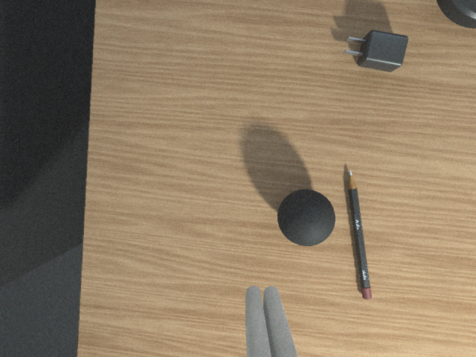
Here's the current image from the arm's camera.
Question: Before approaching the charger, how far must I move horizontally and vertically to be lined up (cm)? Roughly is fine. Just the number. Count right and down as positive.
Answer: [13, -16]

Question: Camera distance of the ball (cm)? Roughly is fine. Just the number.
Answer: 26

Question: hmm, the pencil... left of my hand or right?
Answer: right

